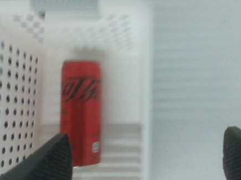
Q: From this photo, how wide is the can near (81, 115)? Tell me briefly.
A: It measures about 5 centimeters.
Q: How long is the can near (81, 115) in reality? Tell me briefly.
A: I make the can near (81, 115) about 13 centimeters.
Q: How far is the can near (81, 115) from me, looking through this camera? Tell me briefly.
A: Roughly 30 centimeters from the viewpoint.
